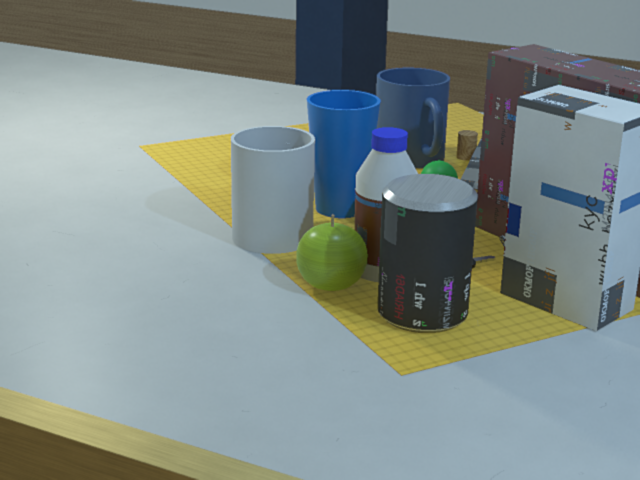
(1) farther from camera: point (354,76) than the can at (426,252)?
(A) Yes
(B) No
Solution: A
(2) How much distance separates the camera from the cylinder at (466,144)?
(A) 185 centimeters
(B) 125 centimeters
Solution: B
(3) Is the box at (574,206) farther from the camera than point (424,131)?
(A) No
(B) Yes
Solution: A
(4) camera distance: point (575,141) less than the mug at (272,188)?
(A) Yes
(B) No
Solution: A
